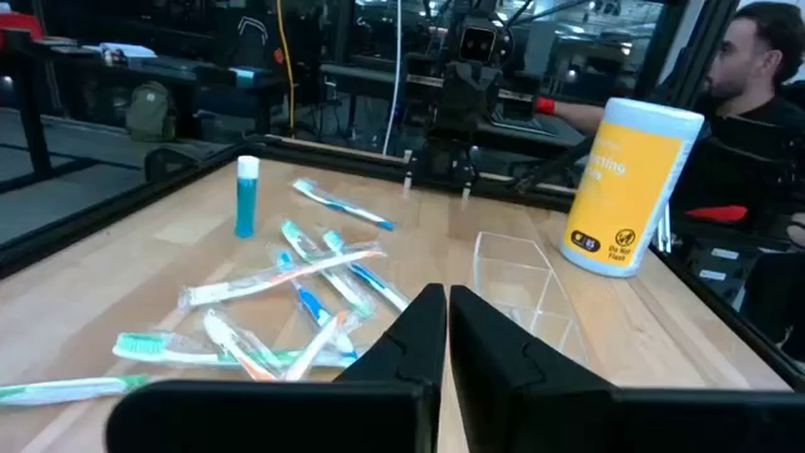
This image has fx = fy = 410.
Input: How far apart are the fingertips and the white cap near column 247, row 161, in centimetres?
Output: 40.0cm
